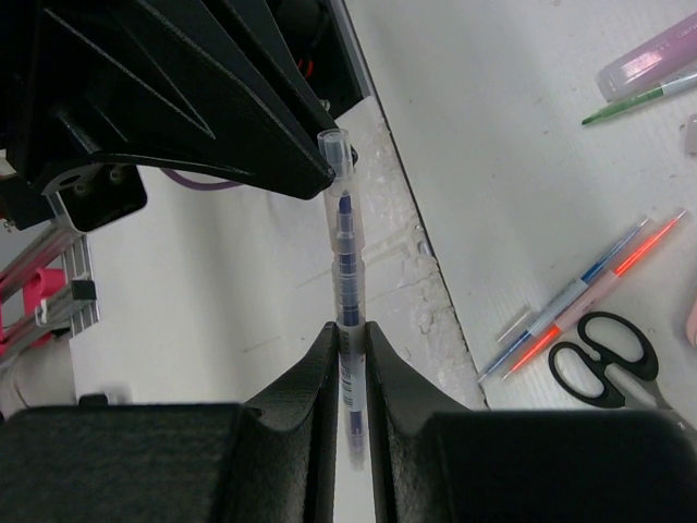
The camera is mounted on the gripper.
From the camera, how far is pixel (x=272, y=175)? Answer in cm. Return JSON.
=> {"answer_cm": 11.2}
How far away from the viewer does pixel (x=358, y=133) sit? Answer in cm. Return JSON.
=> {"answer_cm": 37.2}
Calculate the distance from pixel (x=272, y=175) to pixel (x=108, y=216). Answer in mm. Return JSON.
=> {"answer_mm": 139}
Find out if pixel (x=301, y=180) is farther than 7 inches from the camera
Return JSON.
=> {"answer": false}
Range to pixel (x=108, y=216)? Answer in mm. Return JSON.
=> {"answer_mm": 209}
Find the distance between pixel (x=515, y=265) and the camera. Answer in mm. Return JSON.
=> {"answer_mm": 303}
